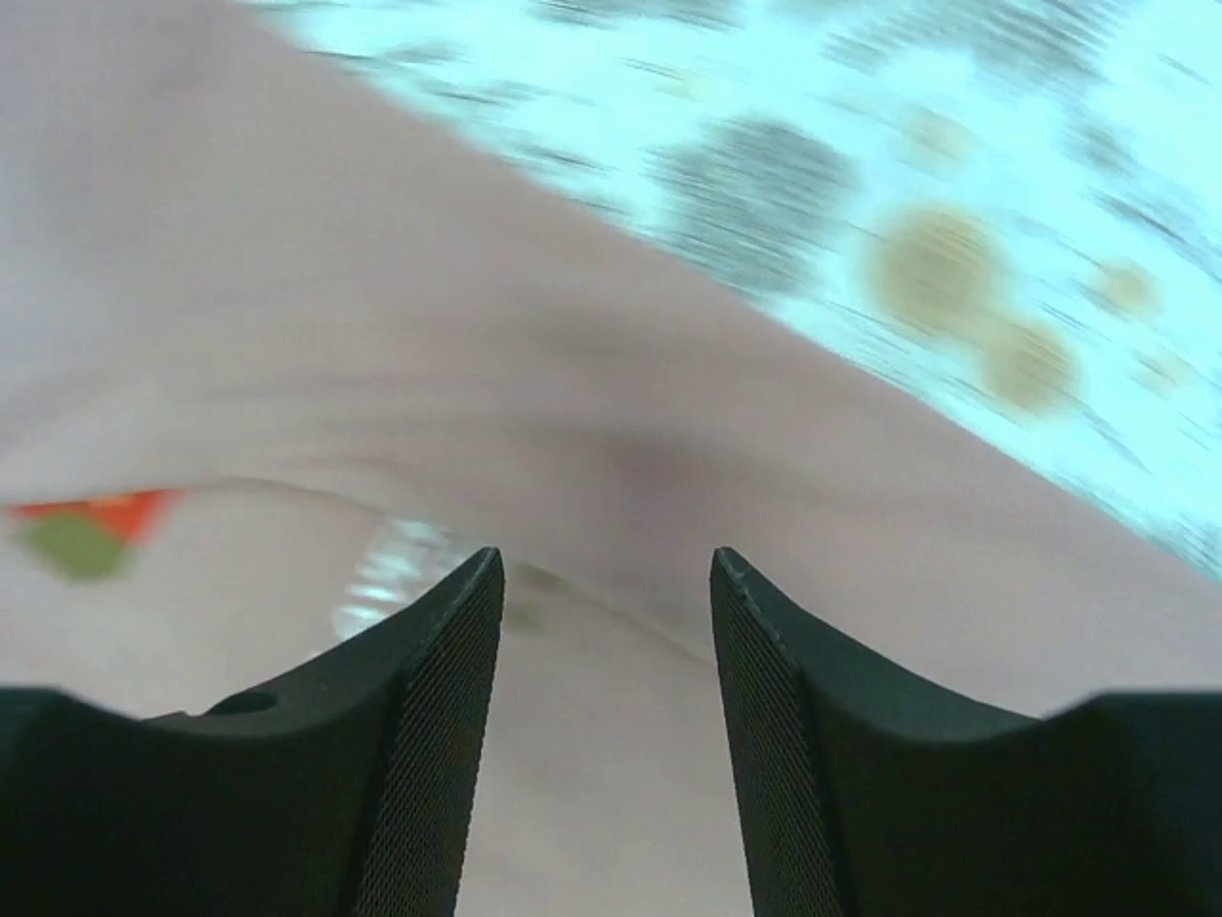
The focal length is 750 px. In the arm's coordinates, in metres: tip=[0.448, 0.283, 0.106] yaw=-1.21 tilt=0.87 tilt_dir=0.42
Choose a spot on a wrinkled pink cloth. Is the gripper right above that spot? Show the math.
Wrinkled pink cloth: pixel (273, 285)
Spot straight below the gripper: (627, 525)
Gap right in the image ≈ -0.114 m
Gap up in the image ≈ 0.076 m
Image right, in the arm's axes = (cos(yaw), sin(yaw)) = (cos(-1.21), sin(-1.21)) = (0.353, -0.936)
Image up, in the arm's axes = (-sin(yaw), cos(yaw)) = (0.936, 0.353)
Move = gap right · image right + gap up · image up = -0.114 · (0.353, -0.936) + 0.076 · (0.936, 0.353) = (0.031, 0.134) m
Goal = tip + move = (0.448, 0.283) + (0.031, 0.134) = (0.479, 0.417) m
Length of the move = √(0.031² + 0.134²) = 0.138 m
Lined up (within 0.02 m)? 0.138 ≥ 0.02, so no
